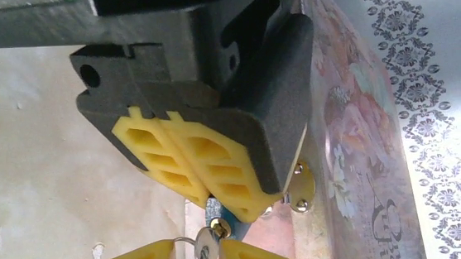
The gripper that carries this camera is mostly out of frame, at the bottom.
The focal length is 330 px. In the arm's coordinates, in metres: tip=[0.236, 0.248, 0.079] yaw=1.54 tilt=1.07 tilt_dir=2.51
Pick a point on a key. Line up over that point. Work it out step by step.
Key: pixel (204, 253)
Where the gripper would land: (77, 255)
Offset right in the picture ≈ 0.018 m
Offset up in the picture ≈ 0.001 m
Picture right, in the arm's axes = (cos(yaw), sin(yaw)) = (cos(1.54), sin(1.54)) = (0.031, 1.000)
Picture up, in the arm's axes = (-sin(yaw), cos(yaw)) = (-1.000, 0.031)
Move = offset right × picture right + offset up × picture up = 0.018 × (0.031, 1.000) + 0.001 × (-1.000, 0.031) = (0.000, 0.018) m
New position = tip + move = (0.236, 0.248) + (0.000, 0.018) = (0.236, 0.266) m
Length of the move = √(0.000² + 0.018²) = 0.018 m
Lined up to begin with (within 0.02 m)? 0.018 < 0.02, so yes
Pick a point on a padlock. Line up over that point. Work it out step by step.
Padlock: pixel (231, 223)
Where the gripper would land: (77, 255)
Offset right in the picture ≈ 0.021 m
Offset up in the picture ≈ 0.011 m
Picture right, in the arm's axes = (cos(yaw), sin(yaw)) = (cos(1.54), sin(1.54)) = (0.031, 1.000)
Picture up, in the arm's axes = (-sin(yaw), cos(yaw)) = (-1.000, 0.031)
Move = offset right × picture right + offset up × picture up = 0.021 × (0.031, 1.000) + 0.011 × (-1.000, 0.031) = (-0.010, 0.021) m
New position = tip + move = (0.236, 0.248) + (-0.010, 0.021) = (0.226, 0.269) m
Length of the move = √((-0.010)² + 0.021²) = 0.023 m
Lined up to begin with (within 0.02 m)? 0.023 ≥ 0.02, so no
